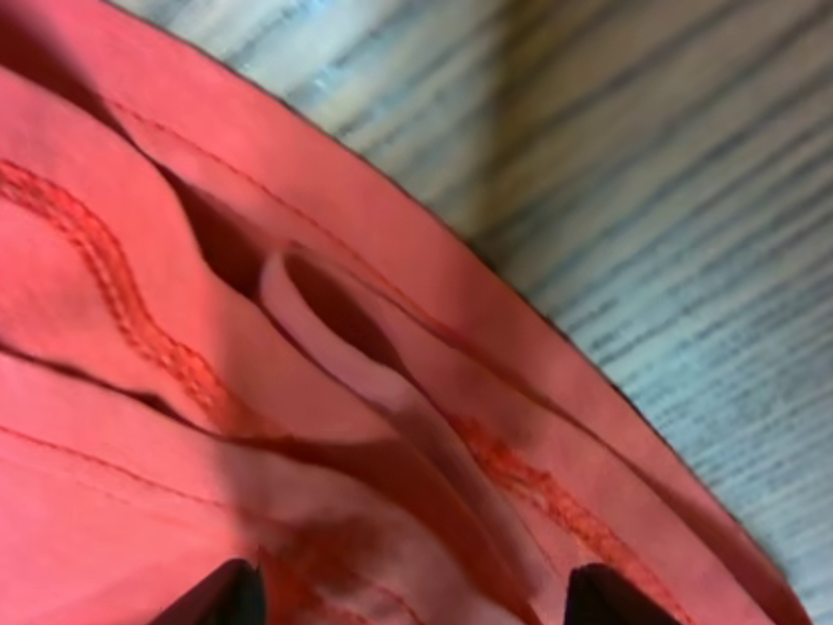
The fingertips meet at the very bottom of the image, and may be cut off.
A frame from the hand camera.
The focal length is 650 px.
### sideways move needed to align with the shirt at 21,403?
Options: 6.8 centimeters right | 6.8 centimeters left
6.8 centimeters left

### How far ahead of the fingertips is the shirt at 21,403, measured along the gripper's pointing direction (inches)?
1.0 inches

